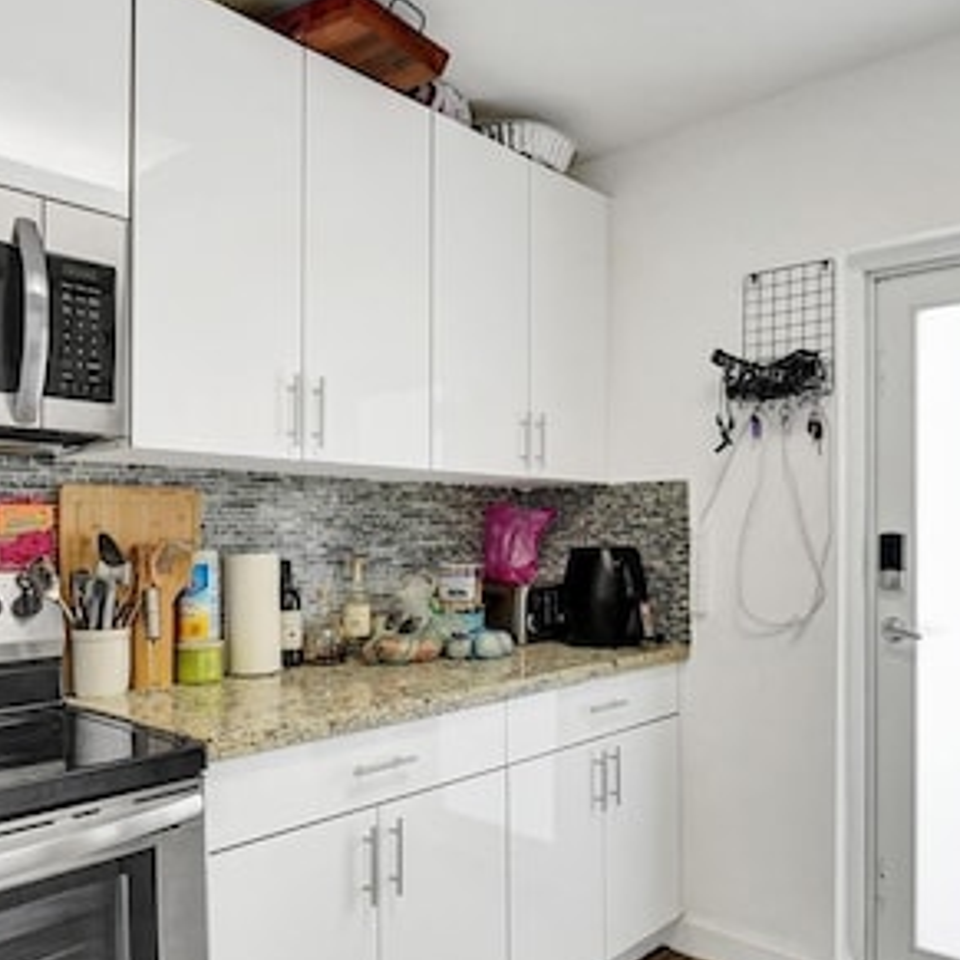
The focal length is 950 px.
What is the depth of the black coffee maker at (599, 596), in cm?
274.8
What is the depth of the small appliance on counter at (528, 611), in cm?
286.5
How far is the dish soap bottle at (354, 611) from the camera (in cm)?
252.0
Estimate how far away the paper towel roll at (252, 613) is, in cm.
221.9
